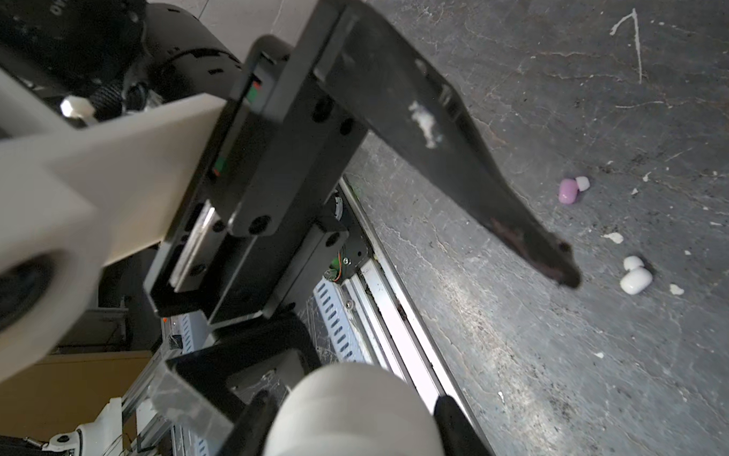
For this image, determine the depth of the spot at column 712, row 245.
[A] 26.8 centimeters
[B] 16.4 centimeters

A

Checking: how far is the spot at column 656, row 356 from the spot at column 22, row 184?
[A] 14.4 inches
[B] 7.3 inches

A

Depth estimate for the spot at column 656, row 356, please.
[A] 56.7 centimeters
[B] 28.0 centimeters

B

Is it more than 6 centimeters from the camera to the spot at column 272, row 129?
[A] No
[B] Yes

B

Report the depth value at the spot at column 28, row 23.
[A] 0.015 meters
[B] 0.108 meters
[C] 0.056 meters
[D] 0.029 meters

B

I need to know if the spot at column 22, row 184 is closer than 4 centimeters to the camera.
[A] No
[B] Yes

A

